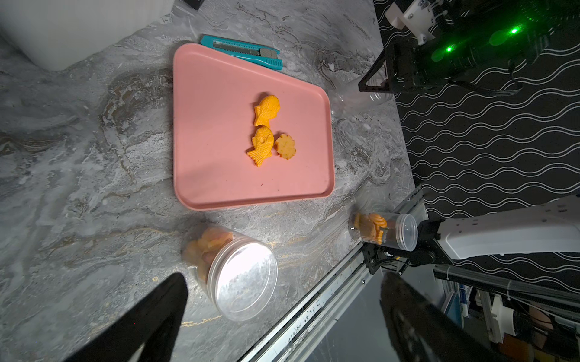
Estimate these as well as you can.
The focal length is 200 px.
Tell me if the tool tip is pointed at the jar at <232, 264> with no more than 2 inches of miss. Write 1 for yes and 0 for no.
0

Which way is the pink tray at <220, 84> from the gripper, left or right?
I'd say left.

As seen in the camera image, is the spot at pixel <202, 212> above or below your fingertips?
The spot at pixel <202, 212> appears above the fingertips in the camera image.

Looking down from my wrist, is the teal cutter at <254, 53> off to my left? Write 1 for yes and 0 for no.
1

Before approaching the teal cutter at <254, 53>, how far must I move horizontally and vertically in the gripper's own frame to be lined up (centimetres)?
Shift 5.2 centimetres to the left and 10.0 centimetres up.

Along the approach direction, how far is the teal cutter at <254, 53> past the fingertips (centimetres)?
Approximately 33.3 centimetres.

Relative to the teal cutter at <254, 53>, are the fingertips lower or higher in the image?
In the image, the fingertips appear lower than the teal cutter at <254, 53>.

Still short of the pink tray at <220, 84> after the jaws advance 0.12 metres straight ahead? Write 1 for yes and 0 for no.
1

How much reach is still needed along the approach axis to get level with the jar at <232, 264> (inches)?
Estimated 2.2 inches.

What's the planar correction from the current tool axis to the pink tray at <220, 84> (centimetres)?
The sideways and vertical offset from the gripper's axis to the pink tray at <220, 84> is 9.9 centimetres to the left and 5.9 centimetres up.

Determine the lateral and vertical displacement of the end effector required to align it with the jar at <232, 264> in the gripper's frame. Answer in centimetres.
In gripper coordinates, pointing the fingers straight at the jar at <232, 264> calls for a shift of 4.4 centimetres to the left and 5.4 centimetres down.

